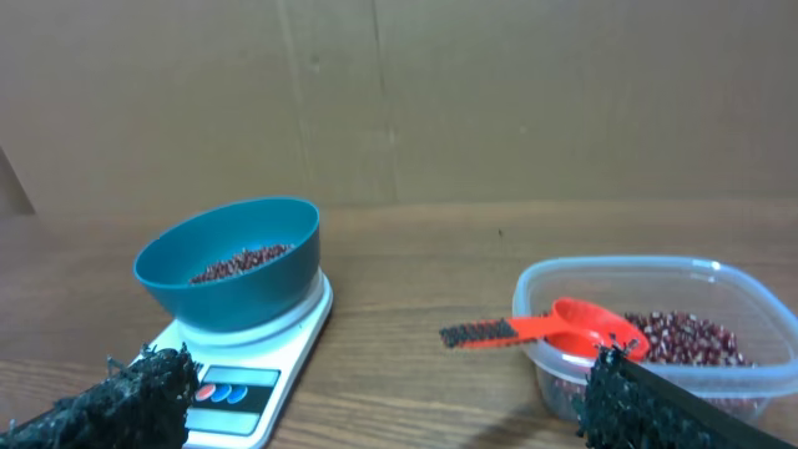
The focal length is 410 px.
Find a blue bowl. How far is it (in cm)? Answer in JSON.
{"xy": [226, 304], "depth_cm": 31.7}
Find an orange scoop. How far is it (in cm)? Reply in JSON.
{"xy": [580, 328], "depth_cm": 28.2}
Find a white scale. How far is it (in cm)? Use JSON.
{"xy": [253, 359], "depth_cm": 33.8}
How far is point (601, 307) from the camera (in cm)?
31.9
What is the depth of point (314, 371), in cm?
34.9
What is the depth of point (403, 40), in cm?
55.5
